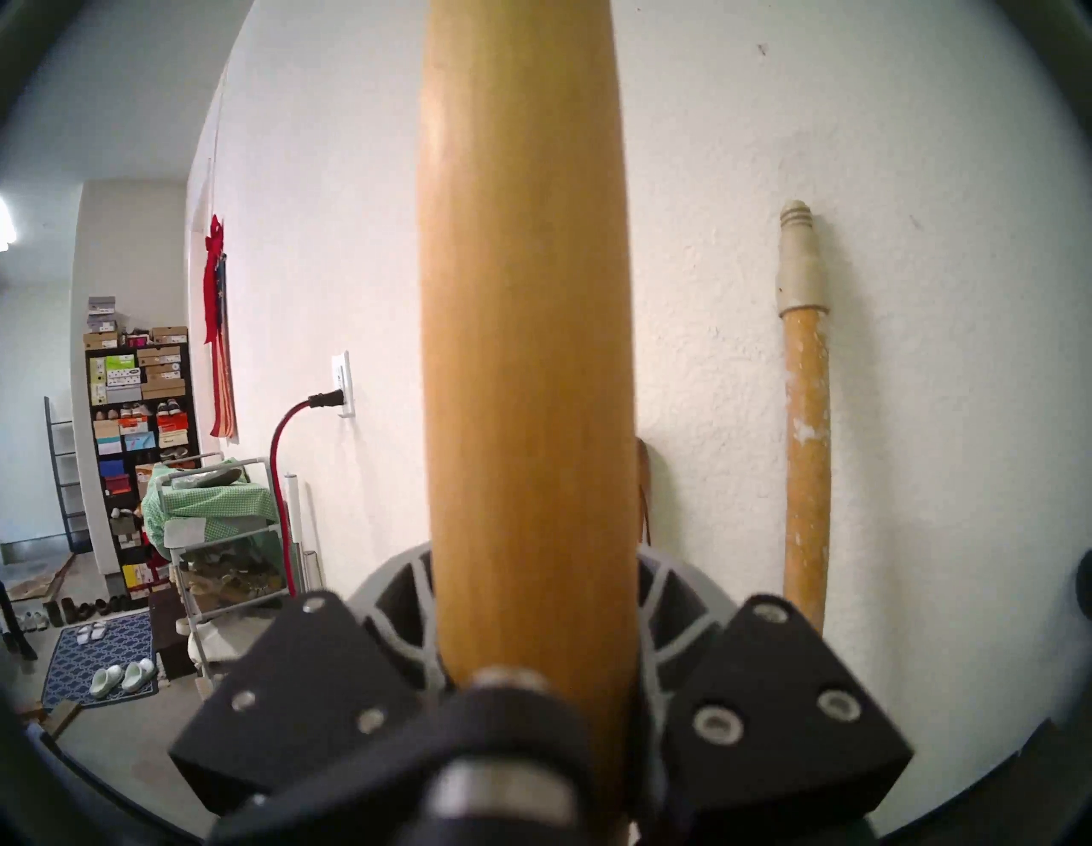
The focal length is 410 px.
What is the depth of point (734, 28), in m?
0.25
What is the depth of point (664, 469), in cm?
34.6
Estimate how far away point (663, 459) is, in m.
0.35
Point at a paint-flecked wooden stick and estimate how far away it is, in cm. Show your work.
Position in the image: (802, 280)
Edges: (787, 417), (830, 416)
Apparent size = sqrt((830 - 787)^2 + (417 - 416)^2) = 43 px
Actual size ≈ 2.5 cm
Depth = focal length * actual size / apparent size = 410 * 2.5 / 43 = 23.8 cm
